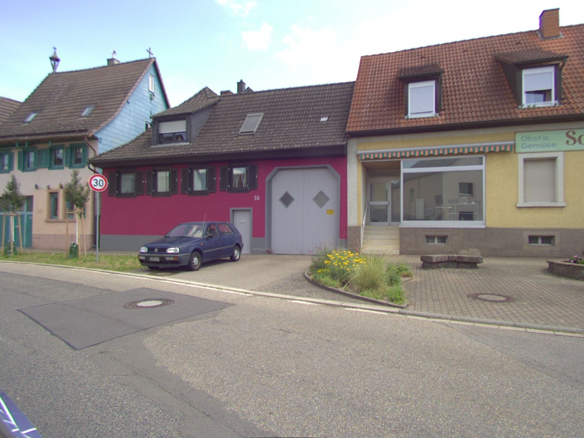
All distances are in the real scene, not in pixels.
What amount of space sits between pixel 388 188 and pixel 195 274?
11517 millimetres

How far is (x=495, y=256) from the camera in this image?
13.0m

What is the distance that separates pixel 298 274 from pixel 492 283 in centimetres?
451

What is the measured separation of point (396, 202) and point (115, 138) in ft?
51.6

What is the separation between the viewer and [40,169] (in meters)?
20.4

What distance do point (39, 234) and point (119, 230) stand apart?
5510mm

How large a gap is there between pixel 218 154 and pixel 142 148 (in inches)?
200

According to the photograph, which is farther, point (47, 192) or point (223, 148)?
point (47, 192)

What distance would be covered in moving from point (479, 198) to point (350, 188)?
20.5 ft

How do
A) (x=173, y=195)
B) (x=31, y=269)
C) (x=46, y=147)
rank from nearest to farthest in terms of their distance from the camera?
(x=31, y=269), (x=173, y=195), (x=46, y=147)

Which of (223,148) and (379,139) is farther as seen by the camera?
(223,148)

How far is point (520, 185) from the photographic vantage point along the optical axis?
12.8 metres

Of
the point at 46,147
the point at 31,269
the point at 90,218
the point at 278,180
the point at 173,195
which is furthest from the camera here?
the point at 46,147

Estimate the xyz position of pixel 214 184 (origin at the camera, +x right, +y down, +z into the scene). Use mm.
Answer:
(-3547, -1517, 16664)

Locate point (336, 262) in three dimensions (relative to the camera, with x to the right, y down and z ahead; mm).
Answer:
(1005, 954, 8257)

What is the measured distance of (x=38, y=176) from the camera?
2038 centimetres

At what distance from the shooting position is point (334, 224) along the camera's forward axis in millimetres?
15179

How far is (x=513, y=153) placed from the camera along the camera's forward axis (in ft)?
42.4

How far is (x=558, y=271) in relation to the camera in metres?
9.13

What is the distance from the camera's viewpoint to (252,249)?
52.4 ft

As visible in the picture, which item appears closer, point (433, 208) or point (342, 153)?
point (342, 153)

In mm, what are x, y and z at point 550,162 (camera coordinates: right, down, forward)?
(8961, -1917, 12725)

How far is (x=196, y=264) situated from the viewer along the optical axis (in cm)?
1060
